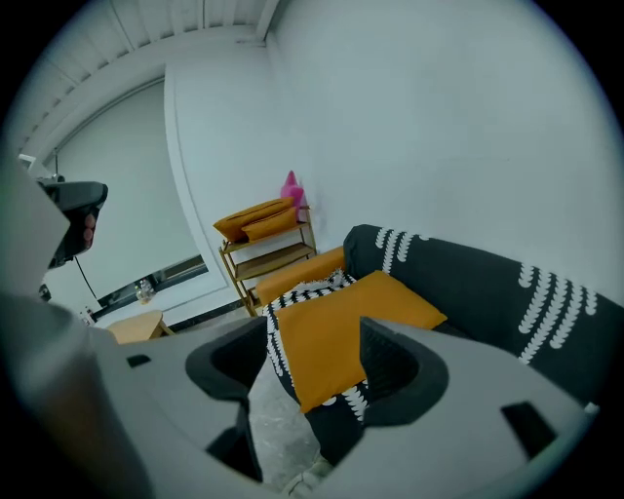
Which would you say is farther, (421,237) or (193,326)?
(193,326)

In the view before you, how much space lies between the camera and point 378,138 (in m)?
0.528

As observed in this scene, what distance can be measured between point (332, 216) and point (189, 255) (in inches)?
52.67

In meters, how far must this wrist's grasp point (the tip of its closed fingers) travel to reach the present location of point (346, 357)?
0.340

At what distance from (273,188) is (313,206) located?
379 mm

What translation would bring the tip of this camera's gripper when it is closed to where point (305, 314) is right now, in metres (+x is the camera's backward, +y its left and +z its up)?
(-0.389, 0.012, -0.186)

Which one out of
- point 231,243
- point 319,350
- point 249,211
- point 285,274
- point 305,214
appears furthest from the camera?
point 305,214

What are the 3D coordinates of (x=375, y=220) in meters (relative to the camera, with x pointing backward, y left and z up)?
(-0.732, -0.341, 0.139)

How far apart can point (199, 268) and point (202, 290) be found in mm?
305

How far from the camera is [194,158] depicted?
2.848 ft

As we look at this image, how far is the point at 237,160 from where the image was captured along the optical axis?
39.82 inches

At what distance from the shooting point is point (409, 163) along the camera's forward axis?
46.4cm

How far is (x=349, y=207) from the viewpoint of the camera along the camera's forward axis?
88.4 cm

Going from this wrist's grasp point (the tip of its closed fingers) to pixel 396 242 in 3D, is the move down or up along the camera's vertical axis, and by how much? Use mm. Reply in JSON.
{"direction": "up", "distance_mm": 75}

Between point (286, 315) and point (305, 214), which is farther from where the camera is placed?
point (305, 214)

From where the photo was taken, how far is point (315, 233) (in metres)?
1.409

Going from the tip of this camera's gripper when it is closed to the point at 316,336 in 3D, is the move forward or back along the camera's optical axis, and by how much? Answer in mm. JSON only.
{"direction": "forward", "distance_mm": 298}

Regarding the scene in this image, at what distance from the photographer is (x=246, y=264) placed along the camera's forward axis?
116.4 centimetres

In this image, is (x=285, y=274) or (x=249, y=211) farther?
(x=249, y=211)

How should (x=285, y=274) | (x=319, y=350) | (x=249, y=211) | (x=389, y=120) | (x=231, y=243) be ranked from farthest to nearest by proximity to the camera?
1. (x=231, y=243)
2. (x=249, y=211)
3. (x=285, y=274)
4. (x=389, y=120)
5. (x=319, y=350)

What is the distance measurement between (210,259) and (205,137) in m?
1.007

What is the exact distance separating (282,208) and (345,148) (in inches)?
20.94

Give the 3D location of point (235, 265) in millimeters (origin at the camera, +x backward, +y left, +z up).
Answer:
(-1172, 643, -158)

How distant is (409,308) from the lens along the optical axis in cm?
41.2

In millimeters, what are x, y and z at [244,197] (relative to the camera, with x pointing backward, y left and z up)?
(-1115, 546, 408)

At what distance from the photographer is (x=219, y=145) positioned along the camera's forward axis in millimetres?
920

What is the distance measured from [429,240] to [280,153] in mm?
1245
